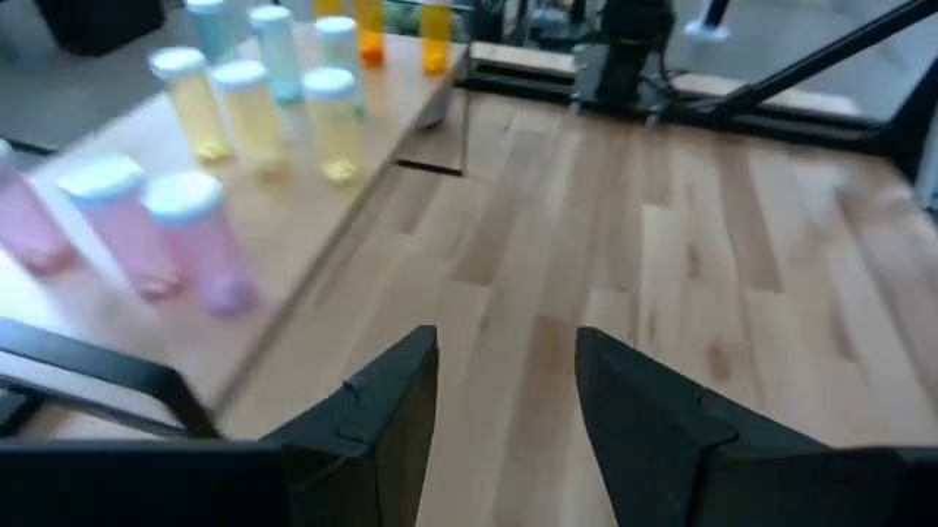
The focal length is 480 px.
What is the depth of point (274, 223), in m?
0.260
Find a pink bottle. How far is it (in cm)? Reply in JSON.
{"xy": [183, 196], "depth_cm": 17.7}
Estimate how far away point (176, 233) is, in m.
0.179
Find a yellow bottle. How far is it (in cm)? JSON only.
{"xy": [178, 63], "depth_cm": 25.7}
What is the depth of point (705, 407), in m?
0.069
